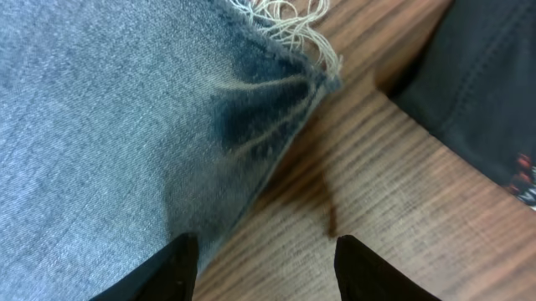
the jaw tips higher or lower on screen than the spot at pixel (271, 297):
Higher.
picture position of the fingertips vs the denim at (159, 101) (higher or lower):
Lower.
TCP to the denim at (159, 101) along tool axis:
2.0cm.
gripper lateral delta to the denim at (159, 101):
Left: 3.7cm.
